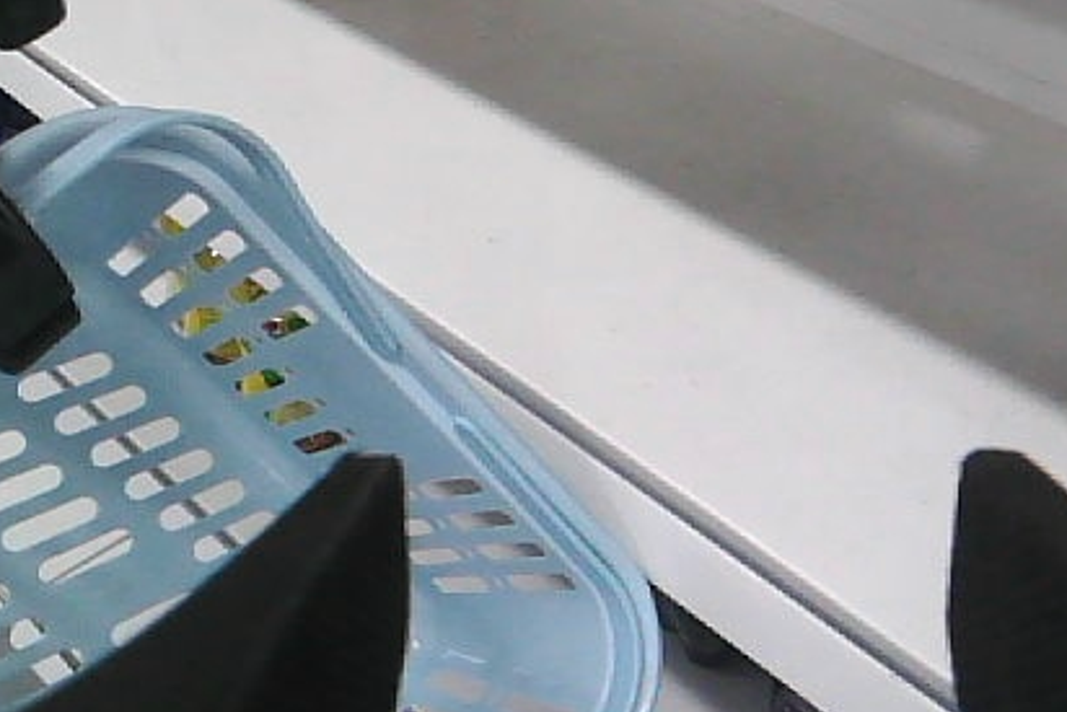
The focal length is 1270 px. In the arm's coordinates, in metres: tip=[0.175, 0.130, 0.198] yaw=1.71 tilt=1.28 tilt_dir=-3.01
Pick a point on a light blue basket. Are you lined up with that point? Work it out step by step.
Light blue basket: at (42, 511)
Going straight down, the gripper lands: below the picture
Offset right in the picture ~ -0.191 m
Offset up in the picture ~ 0.194 m
Picture right, in the arm's axes = (cos(yaw), sin(yaw)) = (cos(1.71), sin(1.71)) = (-0.139, 0.990)
Picture up, in the arm's axes = (-sin(yaw), cos(yaw)) = (-0.990, -0.139)
Move = offset right * picture right + offset up * picture up = -0.191 * (-0.139, 0.990) + 0.194 * (-0.990, -0.139) = (-0.166, -0.216) m
Target = tip + move = (0.175, 0.130) + (-0.166, -0.216) = (0.009, -0.086) m
Length of the move = sqrt((-0.166)**2 + (-0.216)**2) = 0.272 m
Lined up (within 0.02 m)? 0.272 >= 0.02, so no
